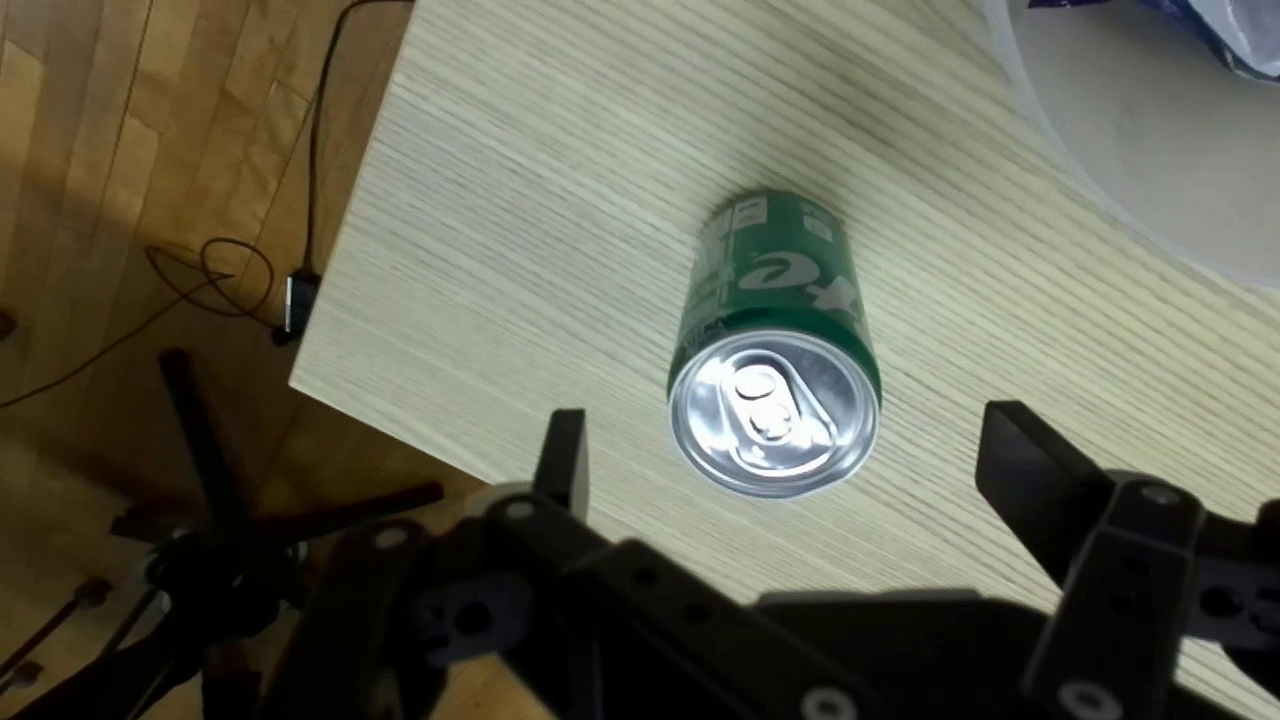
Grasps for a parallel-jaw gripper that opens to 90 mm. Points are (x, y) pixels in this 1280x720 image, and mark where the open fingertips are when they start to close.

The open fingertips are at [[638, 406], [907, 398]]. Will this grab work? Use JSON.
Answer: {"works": true}

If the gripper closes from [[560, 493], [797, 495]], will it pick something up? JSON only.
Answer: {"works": false, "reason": "misses"}

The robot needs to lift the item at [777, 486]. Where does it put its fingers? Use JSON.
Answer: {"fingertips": [[640, 361], [907, 353]]}

